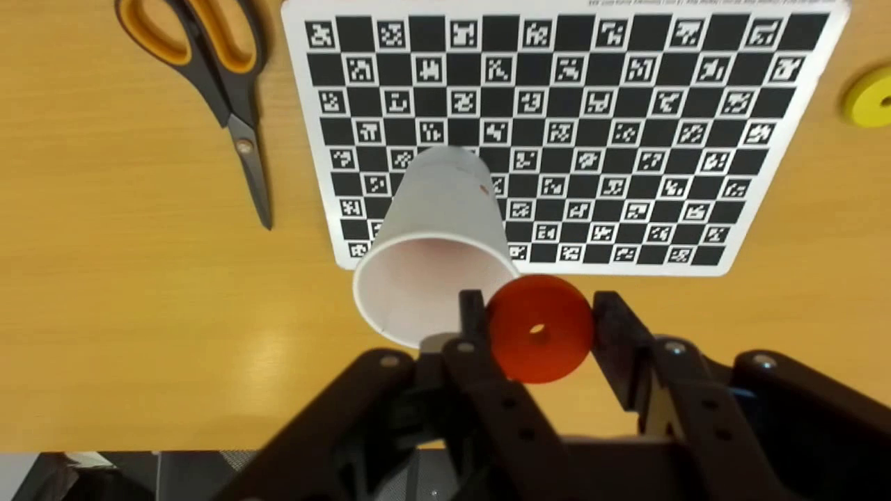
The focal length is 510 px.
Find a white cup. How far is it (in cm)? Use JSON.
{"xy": [437, 255], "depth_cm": 34.3}
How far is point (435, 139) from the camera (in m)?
0.323
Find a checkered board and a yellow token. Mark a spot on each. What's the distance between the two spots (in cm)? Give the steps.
Checkered board: at (623, 106), depth ~ 30.3 cm
Yellow token: at (867, 101), depth ~ 29.7 cm
Difference in the image plane ~ 13.9 cm
Depth difference = 30.3 - 29.7 = 0.6 cm
Total distance = sqrt(difference in the image plane**2 + depth difference**2) = sqrt(13.9**2 + 0.6**2) = 13.9 cm
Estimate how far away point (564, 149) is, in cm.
32.4
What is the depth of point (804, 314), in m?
0.446
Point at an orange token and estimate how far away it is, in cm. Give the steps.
Location: (537, 308)
Edge pixels: (534, 274), (548, 381)
Size in pixels = sqrt((548 - 534)**2 + (381 - 274)**2) = 108 px
Physical size ~ 3.6 cm
Distance = focal length * physical size / size in pixels = 510 * 3.6 / 108 = 17.0 cm
